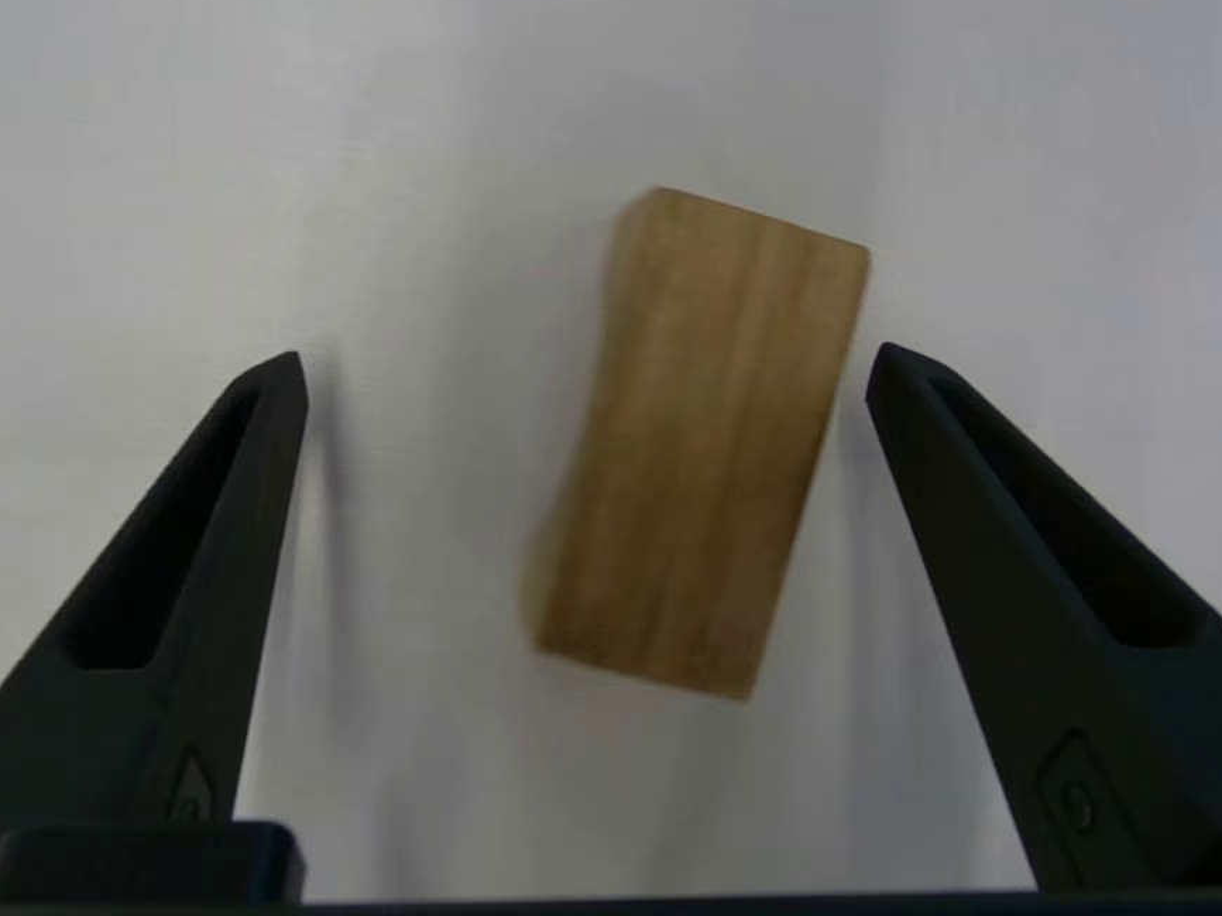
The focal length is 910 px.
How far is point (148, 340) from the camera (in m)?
0.127
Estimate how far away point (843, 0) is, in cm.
13.3
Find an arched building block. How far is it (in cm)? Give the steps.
Location: (702, 443)
Edge pixels: (635, 676), (751, 211)
Span in pixels = sqrt((751 - 635)^2 + (676 - 211)^2) = 479 px
Actual span ≈ 6.0 cm
Distance = focal length * actual span / span in pixels = 910 * 6.0 / 479 = 11.4 cm
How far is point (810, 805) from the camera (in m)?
0.142
